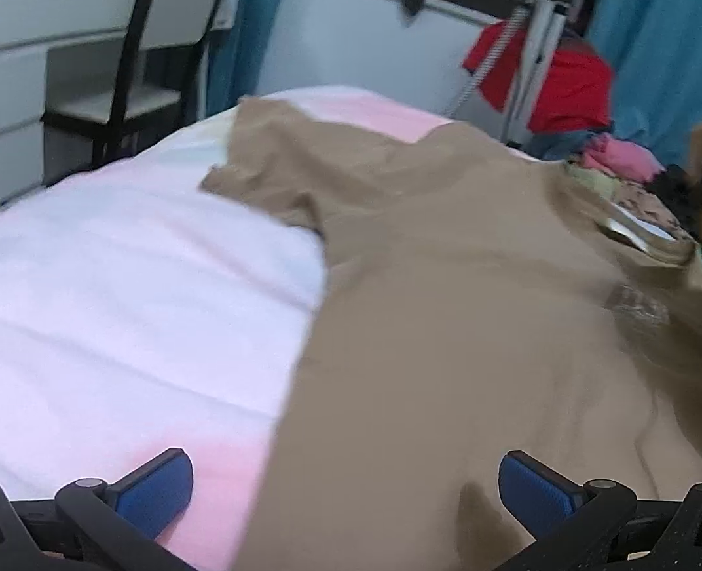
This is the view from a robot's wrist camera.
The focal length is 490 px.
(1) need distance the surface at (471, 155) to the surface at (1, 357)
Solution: 0.378 metres
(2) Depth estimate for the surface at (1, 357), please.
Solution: 0.156 metres
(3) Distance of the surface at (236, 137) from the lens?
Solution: 0.352 metres
